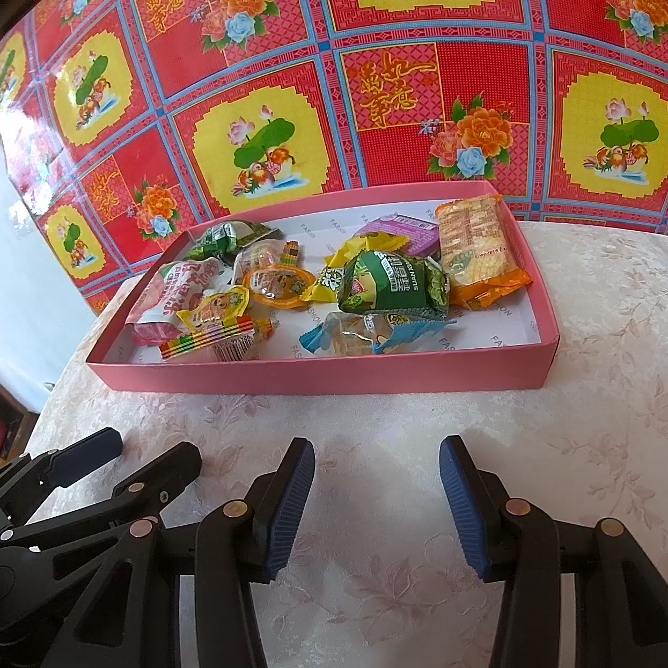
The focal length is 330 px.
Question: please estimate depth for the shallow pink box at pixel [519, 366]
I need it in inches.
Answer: I'd estimate 4.9 in.

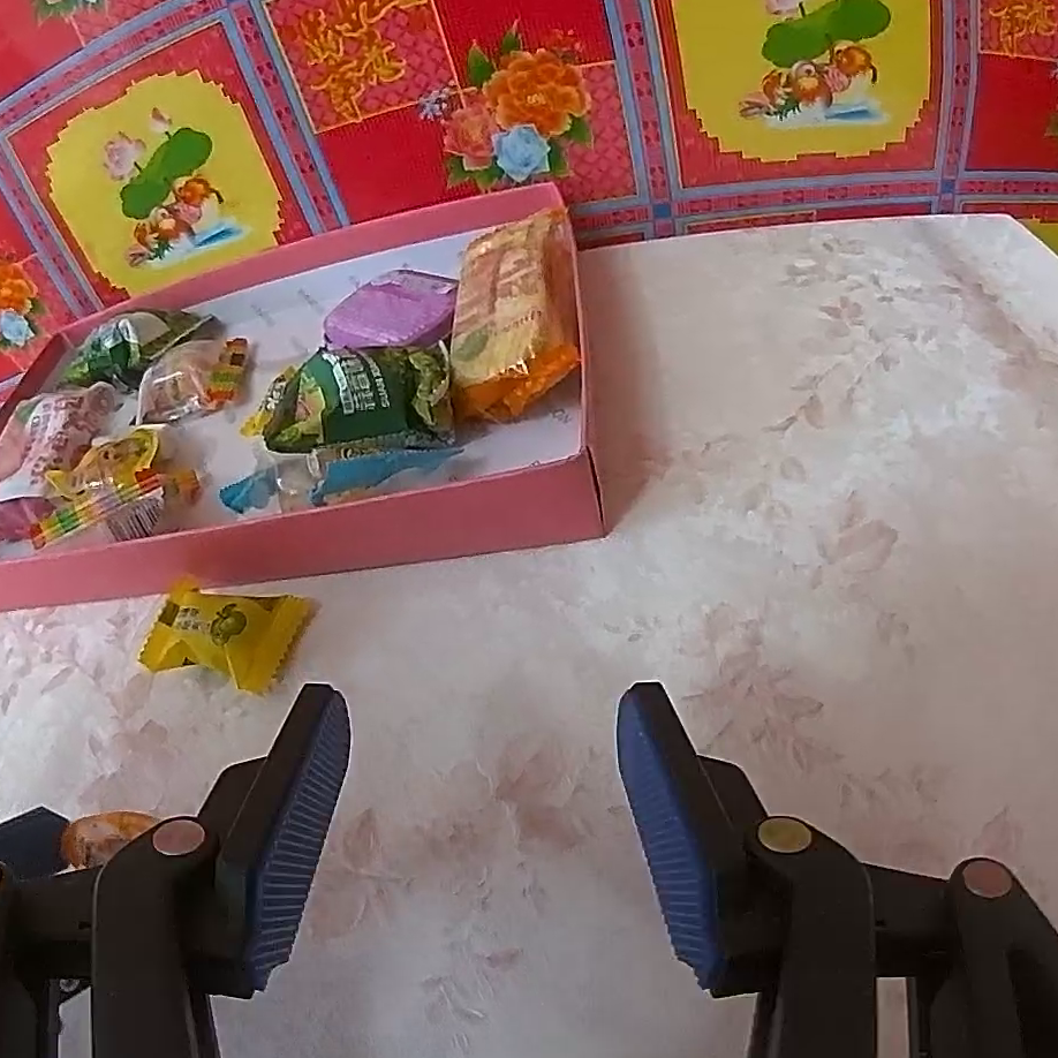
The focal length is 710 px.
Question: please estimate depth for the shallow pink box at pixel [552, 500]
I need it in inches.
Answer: I'd estimate 7.1 in.

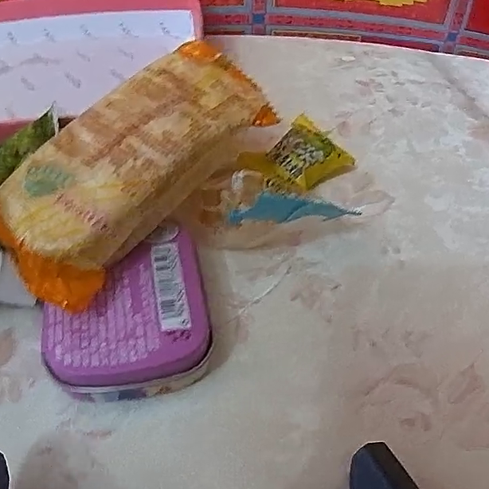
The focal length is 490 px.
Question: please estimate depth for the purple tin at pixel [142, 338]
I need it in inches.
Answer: I'd estimate 5.0 in.

